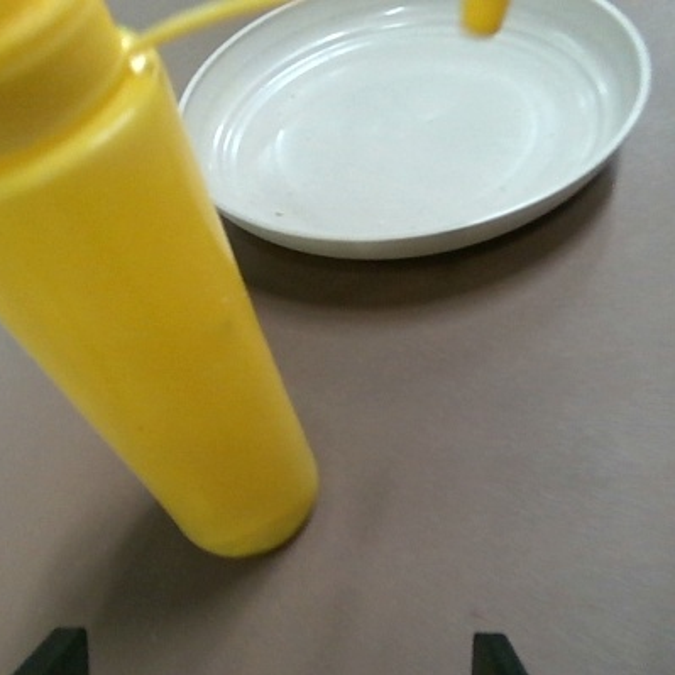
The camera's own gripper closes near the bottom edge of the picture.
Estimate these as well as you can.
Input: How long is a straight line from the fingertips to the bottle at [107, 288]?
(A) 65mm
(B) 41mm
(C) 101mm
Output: C
